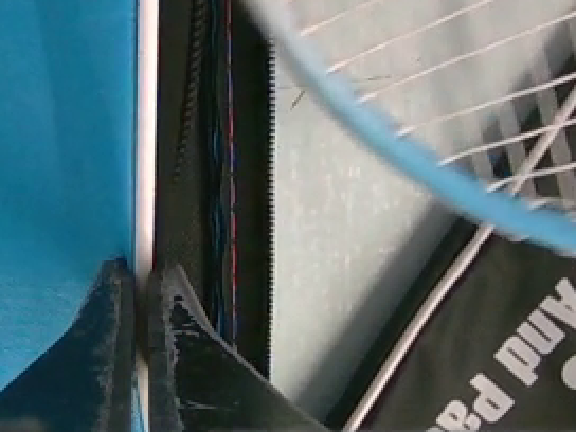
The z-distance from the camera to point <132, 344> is 10.5 cm.
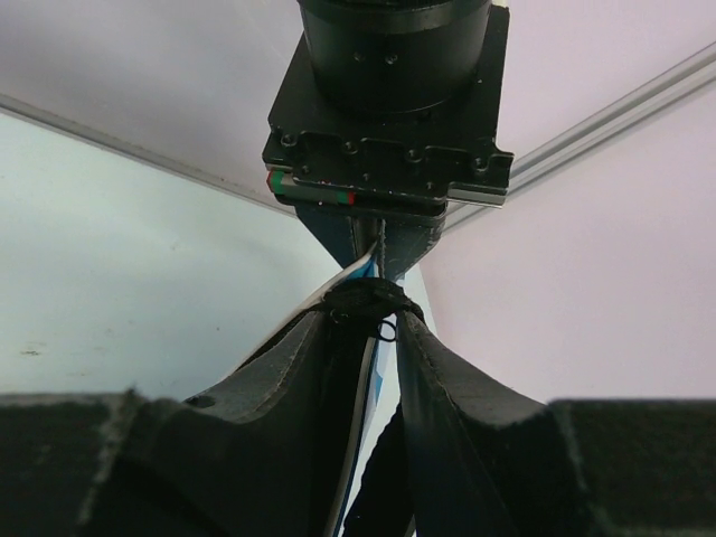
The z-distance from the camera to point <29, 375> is 25.4 cm.
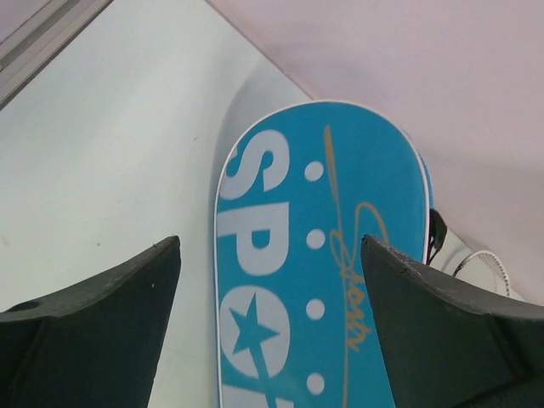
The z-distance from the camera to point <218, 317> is 35.0 cm.
